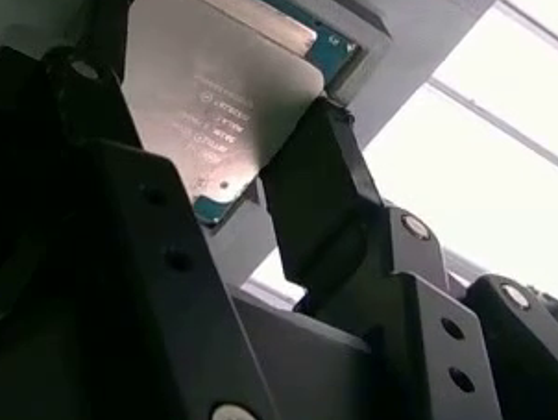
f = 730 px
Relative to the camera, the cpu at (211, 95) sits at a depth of 14 centimeters.
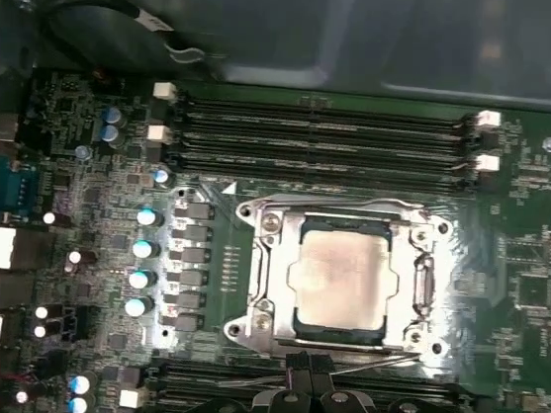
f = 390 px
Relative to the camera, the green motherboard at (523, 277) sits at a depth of 18 centimeters.
